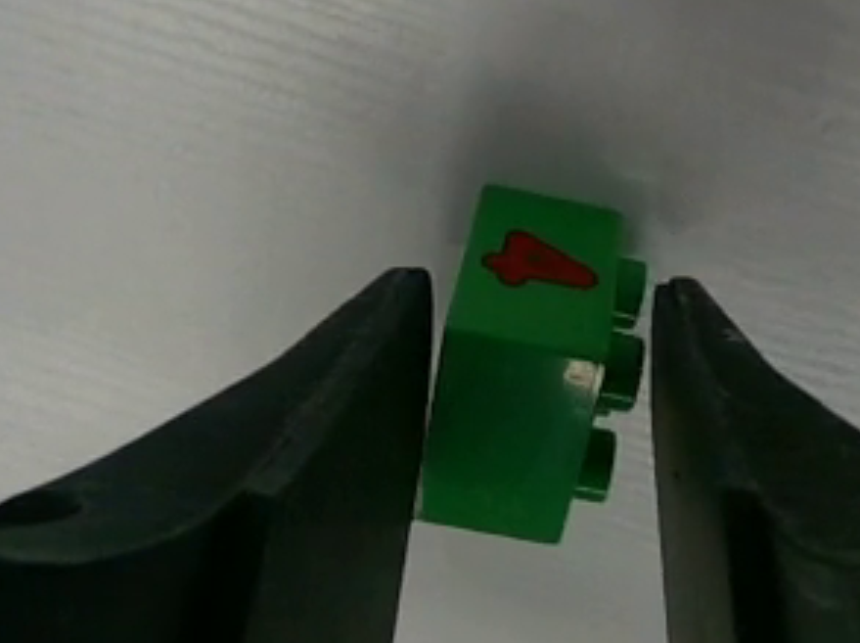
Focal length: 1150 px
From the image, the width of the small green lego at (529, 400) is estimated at 0.024 metres.
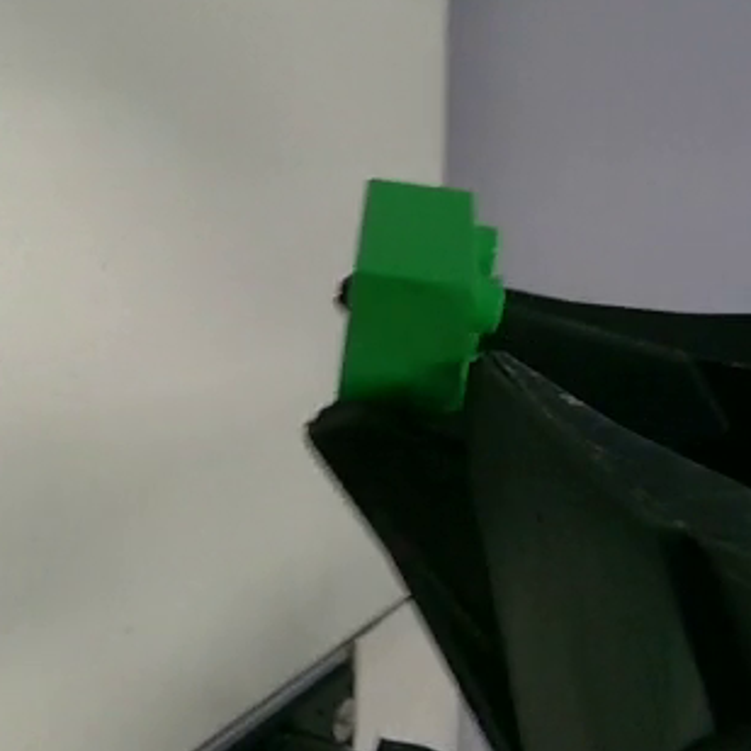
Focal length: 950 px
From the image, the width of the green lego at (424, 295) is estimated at 0.025 metres.
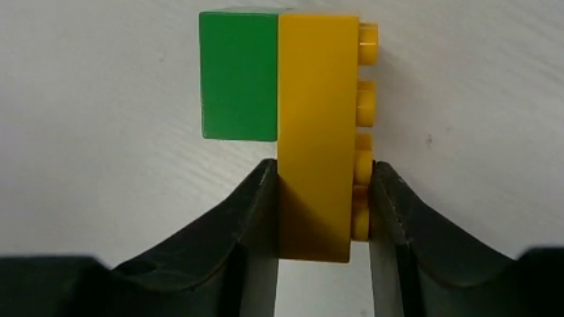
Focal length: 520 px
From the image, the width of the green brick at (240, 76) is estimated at 0.018 metres.
